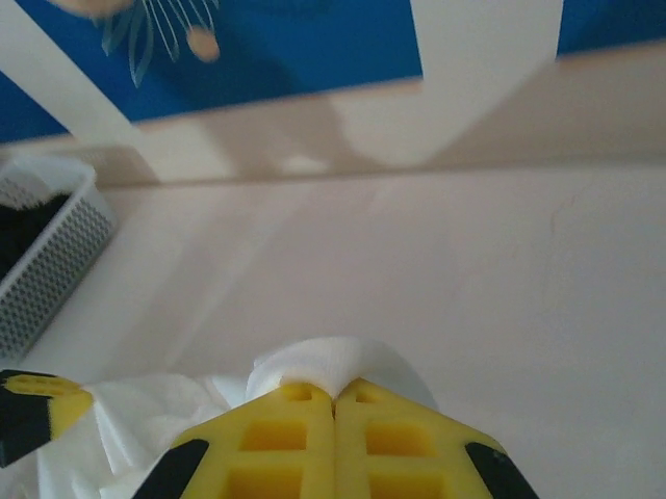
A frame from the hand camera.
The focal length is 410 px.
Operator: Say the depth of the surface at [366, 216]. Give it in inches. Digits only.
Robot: 20.4
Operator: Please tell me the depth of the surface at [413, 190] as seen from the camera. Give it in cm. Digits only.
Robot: 51.5
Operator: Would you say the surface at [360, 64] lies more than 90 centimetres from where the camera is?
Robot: No.
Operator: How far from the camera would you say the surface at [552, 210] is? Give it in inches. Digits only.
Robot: 17.3
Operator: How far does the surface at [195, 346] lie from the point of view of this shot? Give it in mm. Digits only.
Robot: 502
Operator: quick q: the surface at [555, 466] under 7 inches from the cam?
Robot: No.
